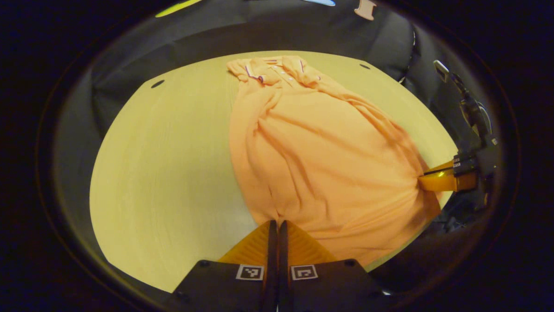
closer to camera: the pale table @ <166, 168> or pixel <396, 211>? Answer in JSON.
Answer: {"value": "pixel <396, 211>"}
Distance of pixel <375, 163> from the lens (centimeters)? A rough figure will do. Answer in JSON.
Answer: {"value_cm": 18}
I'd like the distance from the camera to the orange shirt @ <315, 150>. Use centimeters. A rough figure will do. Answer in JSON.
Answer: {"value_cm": 19}
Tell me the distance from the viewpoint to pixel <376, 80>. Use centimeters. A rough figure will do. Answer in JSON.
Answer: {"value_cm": 40}
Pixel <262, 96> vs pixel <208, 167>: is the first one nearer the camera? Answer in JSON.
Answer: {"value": false}
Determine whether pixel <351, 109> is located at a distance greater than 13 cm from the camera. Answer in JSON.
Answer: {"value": true}
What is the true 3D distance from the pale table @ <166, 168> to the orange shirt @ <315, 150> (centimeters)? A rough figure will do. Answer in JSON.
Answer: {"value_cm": 21}
